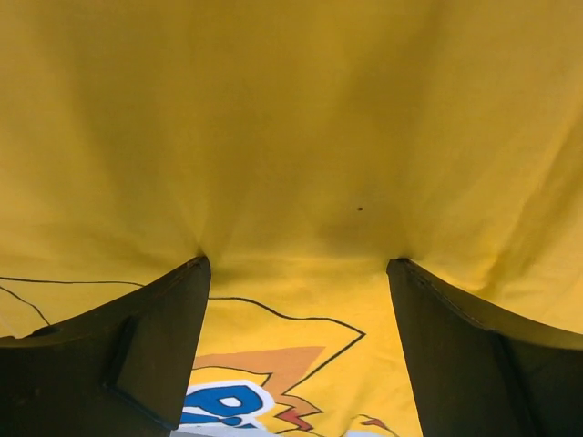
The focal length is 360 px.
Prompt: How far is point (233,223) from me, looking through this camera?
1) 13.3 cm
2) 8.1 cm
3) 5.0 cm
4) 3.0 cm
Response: 1) 13.3 cm

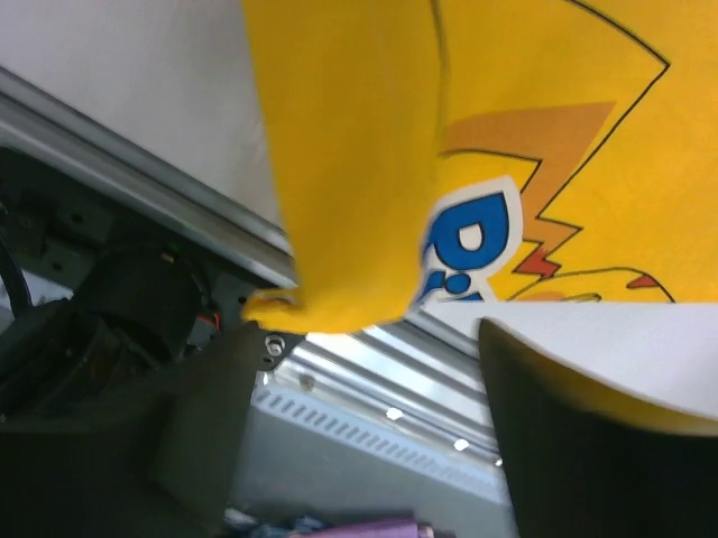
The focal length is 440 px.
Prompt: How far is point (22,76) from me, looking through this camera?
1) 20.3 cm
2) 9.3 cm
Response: 1) 20.3 cm

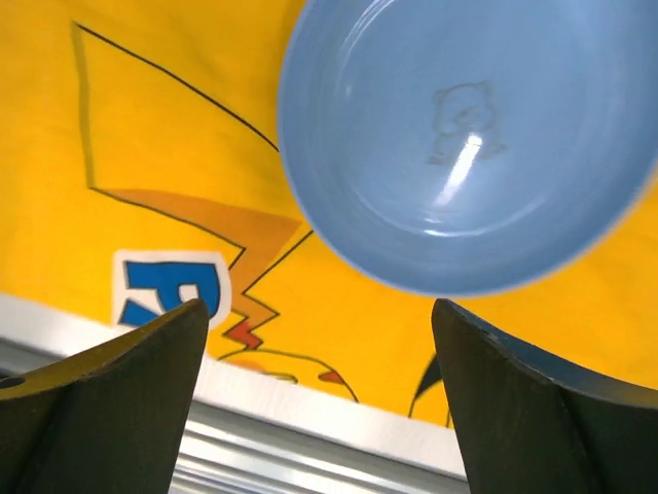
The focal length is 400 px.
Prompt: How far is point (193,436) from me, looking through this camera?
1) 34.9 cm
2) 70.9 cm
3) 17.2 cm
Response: 1) 34.9 cm

